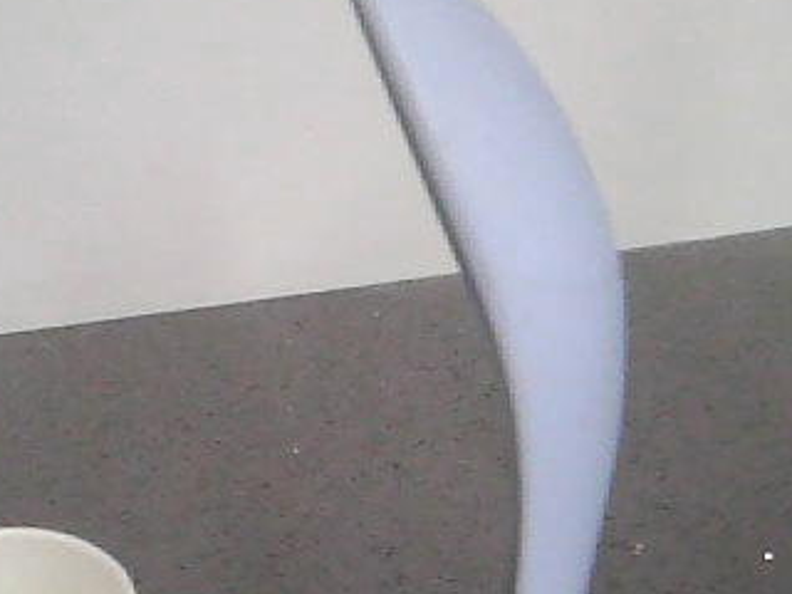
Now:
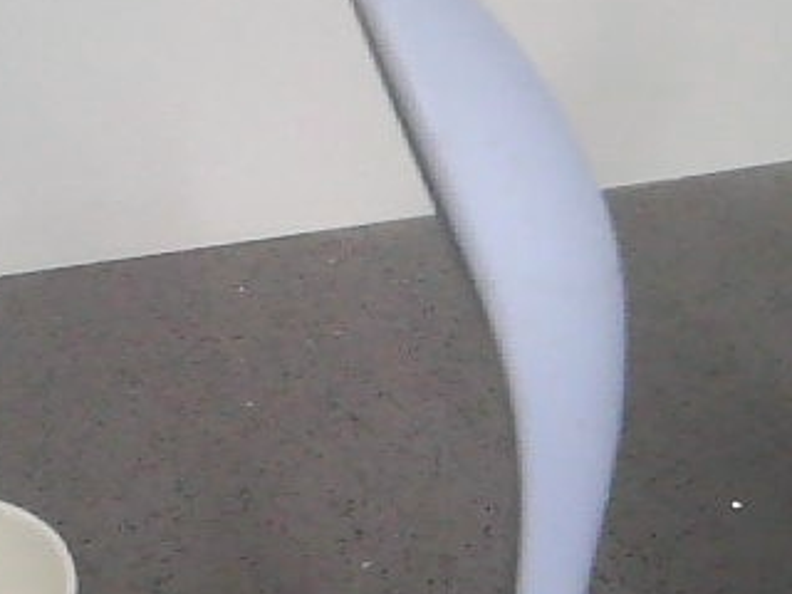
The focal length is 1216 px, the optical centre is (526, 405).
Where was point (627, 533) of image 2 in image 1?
[661, 582]
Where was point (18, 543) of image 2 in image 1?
[82, 572]
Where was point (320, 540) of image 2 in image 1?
[362, 584]
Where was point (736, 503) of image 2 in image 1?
[768, 554]
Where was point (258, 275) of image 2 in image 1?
[305, 328]
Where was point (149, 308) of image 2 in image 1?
[200, 357]
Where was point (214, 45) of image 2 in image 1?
[268, 108]
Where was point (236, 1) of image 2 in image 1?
[290, 66]
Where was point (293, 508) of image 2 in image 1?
[336, 552]
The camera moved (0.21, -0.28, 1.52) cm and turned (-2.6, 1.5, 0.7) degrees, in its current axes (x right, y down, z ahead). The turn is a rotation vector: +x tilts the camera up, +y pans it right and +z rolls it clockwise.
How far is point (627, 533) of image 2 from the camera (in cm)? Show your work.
Match in image 1: (661, 582)
Lens distortion: small
Without the rotation = (661, 582) rotated by (2.6, -1.5, -0.7) degrees = (630, 524)
Parallax in y = 524 - 533 = -9 px, too small to triangulate
Depth ~ 51.2 cm
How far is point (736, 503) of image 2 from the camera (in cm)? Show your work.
Match in image 1: (768, 554)
Lens distortion: small
Without the rotation = (768, 554) rotated by (2.6, -1.5, -0.7) degrees = (736, 495)
Parallax in y = 495 - 503 = -8 px, too small to triangulate
Depth ~ 52.8 cm
